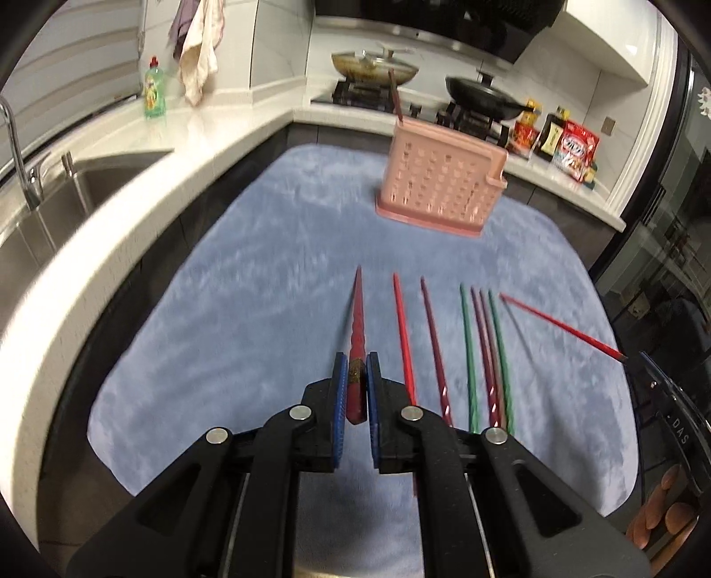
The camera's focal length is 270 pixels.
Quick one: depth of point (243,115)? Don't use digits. Fifty-five centimetres
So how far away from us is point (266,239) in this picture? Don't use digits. Thirty-three centimetres
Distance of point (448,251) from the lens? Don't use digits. Thirty-eight centimetres
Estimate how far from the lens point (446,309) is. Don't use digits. Thirty centimetres
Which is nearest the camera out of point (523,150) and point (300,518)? Point (300,518)
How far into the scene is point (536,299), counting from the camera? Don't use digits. Thirty-five centimetres
